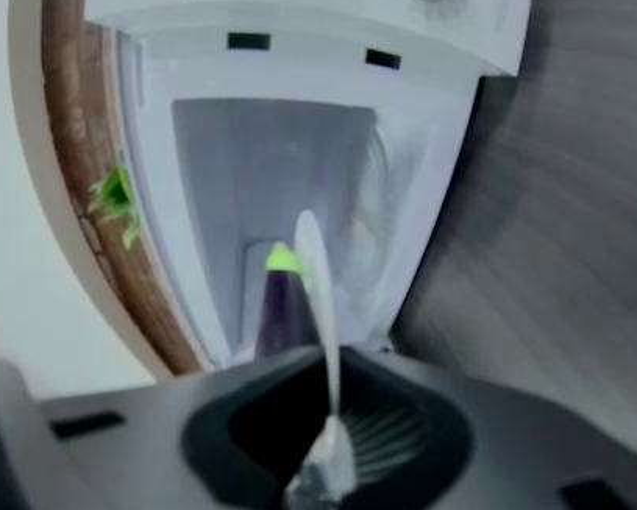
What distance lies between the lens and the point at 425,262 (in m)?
0.206

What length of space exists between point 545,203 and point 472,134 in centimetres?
7.1

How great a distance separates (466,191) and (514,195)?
0.040m

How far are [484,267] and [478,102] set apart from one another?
4.53 inches

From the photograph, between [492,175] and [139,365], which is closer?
[492,175]

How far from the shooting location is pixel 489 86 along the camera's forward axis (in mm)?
108

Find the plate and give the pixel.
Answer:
(316, 284)

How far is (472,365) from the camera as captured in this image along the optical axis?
0.157m

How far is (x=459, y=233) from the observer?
0.530 feet

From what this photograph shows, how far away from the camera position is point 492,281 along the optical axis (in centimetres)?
13.7

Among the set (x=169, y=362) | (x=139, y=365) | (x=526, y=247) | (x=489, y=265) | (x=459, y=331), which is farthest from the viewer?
(x=169, y=362)

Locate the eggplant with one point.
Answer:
[280, 304]

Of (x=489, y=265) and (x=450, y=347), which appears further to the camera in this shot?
(x=450, y=347)

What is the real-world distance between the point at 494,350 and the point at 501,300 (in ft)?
0.125

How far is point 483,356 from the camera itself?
147 millimetres

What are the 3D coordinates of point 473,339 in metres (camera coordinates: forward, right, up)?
(0.156, 0.117, -0.067)

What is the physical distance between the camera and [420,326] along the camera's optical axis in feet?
0.729

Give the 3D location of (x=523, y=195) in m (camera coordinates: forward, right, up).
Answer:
(0.106, 0.119, 0.032)

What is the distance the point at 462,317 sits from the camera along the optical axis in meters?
0.166
